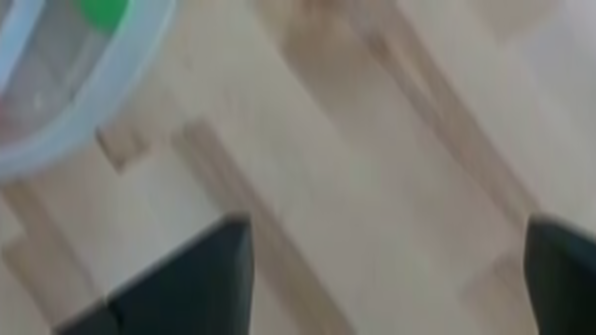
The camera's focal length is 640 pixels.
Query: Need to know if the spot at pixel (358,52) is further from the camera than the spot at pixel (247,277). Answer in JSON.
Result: {"value": true}
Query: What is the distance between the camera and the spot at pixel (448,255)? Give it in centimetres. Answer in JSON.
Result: {"value_cm": 28.9}
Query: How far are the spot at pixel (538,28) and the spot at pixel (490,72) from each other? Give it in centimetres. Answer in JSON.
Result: {"value_cm": 3.4}
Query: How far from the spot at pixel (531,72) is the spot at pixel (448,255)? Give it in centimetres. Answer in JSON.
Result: {"value_cm": 9.8}
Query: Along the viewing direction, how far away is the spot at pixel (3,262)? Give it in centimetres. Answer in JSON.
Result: {"value_cm": 28.3}
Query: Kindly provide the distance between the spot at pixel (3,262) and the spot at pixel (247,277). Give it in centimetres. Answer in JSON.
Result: {"value_cm": 21.8}
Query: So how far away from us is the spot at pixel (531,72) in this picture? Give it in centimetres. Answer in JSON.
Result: {"value_cm": 30.3}
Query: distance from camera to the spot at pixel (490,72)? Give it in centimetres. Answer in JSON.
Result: {"value_cm": 30.2}
